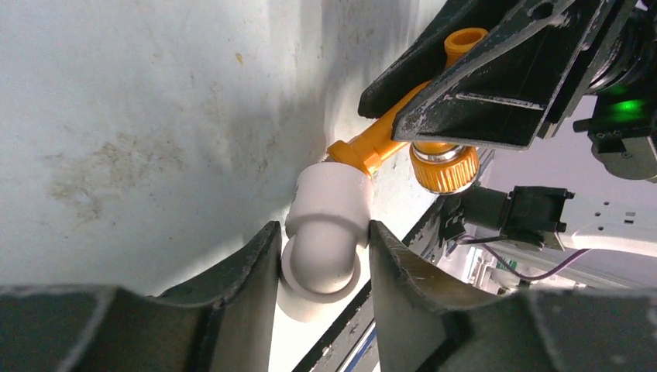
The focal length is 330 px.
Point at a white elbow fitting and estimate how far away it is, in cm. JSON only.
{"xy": [327, 222], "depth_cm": 13.2}
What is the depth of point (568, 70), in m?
0.152
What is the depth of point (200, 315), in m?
0.047
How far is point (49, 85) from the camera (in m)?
0.076
